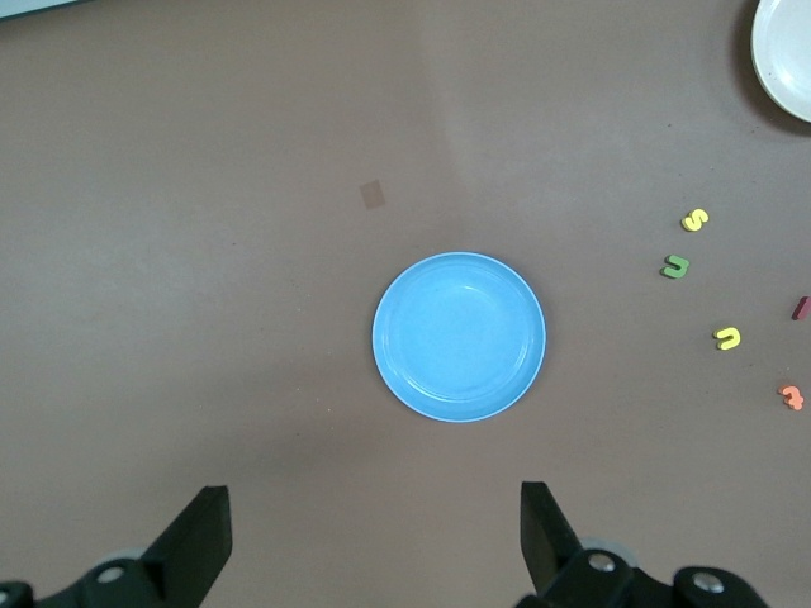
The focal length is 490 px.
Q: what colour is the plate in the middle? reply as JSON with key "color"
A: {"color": "blue"}
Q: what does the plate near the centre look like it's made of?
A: Plastic, by the look of it
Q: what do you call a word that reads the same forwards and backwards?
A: A palindrome
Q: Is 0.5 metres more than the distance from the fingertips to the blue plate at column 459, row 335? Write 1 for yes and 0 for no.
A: 1
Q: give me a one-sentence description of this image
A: A top-down view of a brownish-grey surface with a round plate in the middle, part of a white dish at the top right, a few small colourful pieces on the right, and two black gripper fingers at the bottom.
